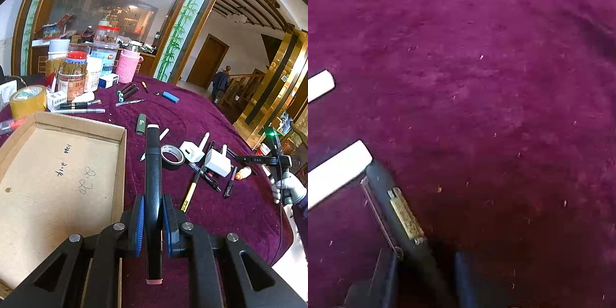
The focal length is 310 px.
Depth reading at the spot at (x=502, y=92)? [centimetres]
18.4 cm

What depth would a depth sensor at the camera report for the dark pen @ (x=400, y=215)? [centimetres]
13.0 cm

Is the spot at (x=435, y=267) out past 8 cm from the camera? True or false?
true

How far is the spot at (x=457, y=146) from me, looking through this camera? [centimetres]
16.2 cm

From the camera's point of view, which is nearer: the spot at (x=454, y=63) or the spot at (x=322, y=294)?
the spot at (x=322, y=294)

